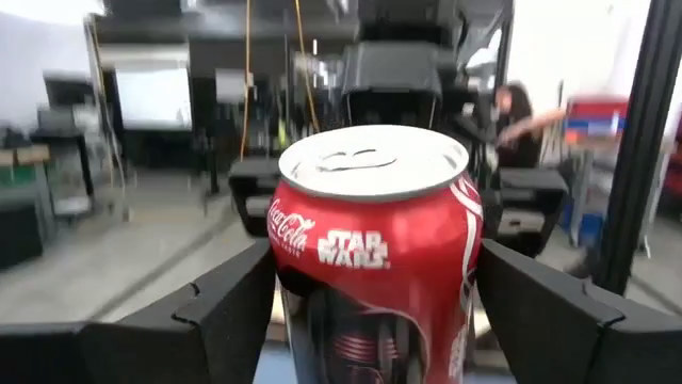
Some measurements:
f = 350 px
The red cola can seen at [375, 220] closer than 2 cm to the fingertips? no
